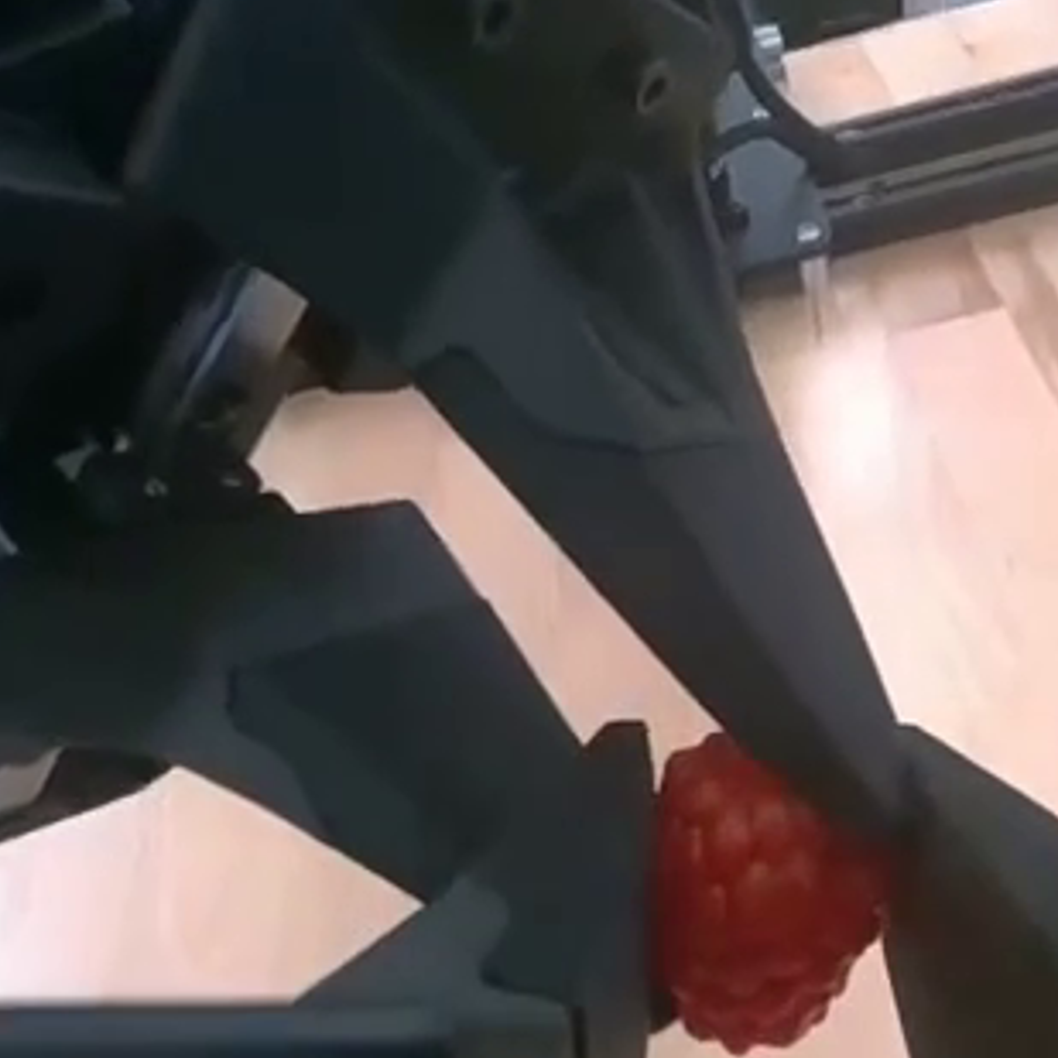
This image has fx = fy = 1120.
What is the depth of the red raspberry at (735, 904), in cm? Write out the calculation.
Physical size ≈ 2.1 cm
Edge pixels: (665, 1003), (809, 802)
Size in pixels = √((809 − 665)² + (1003 − 802)²) = 247 px
Depth = focal length × physical size ÷ size in pixels = 1120 × 2.1 ÷ 247 = 9.5 cm
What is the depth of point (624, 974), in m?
0.076
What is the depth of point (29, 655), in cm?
11.7
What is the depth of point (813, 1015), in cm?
9.6
